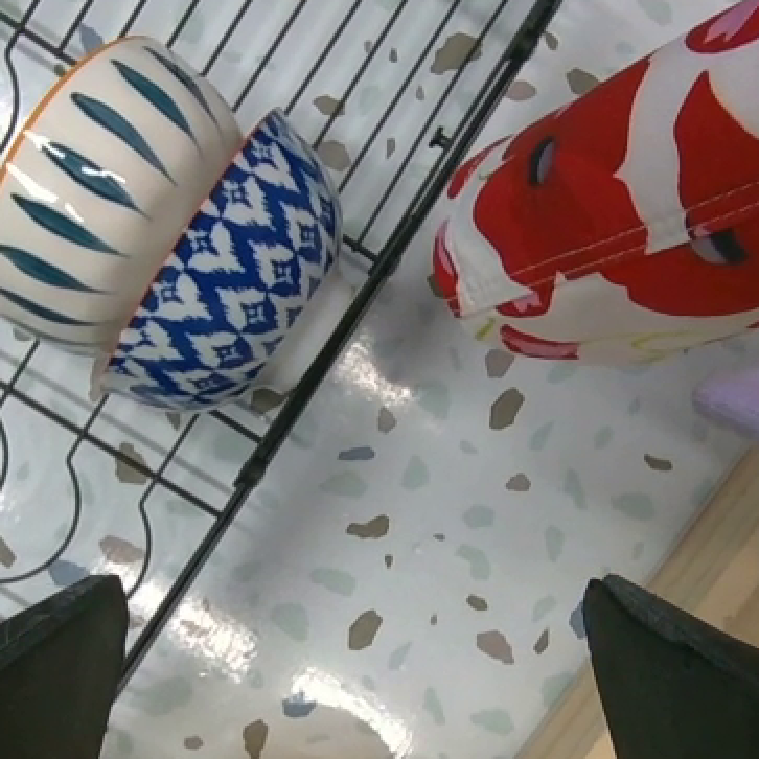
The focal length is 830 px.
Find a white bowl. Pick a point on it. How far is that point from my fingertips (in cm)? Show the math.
Where the fingertips would meet: pixel (351, 595), depth ≈ 14.9 cm
White bowl: pixel (130, 139), depth ≈ 24.5 cm
Ahead = object depth - fingertip depth = 24.5 - 14.9 = 9.6 cm
Right of the fingertips ≈ -6.7 cm
Down from the fingertips ≈ -12.5 cm
Straight-line distance = sqrt(ahead^2 + right^2 + down^2) = sqrt(9.6^2 + (-6.7)^2 + (-12.5)^2) = 17.1 cm
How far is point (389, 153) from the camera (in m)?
0.357
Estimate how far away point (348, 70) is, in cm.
35.3
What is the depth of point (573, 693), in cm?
37.4
